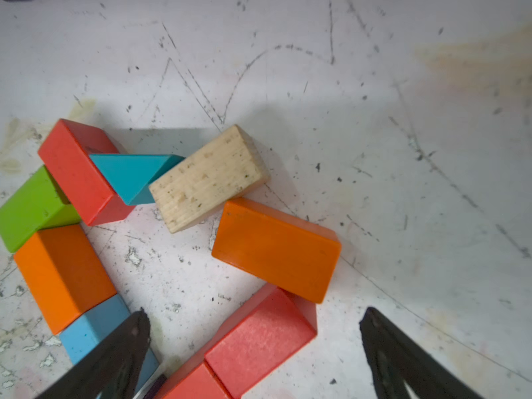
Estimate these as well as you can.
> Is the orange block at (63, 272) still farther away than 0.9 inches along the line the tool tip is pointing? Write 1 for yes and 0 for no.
1
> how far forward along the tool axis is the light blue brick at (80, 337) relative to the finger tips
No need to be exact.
1 inch
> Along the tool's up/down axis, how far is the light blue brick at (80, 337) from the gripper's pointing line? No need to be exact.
down 2 inches
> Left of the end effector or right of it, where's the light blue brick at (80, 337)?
left
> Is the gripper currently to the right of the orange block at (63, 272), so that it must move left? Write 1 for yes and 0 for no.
1
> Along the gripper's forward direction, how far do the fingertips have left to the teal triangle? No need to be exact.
2 inches
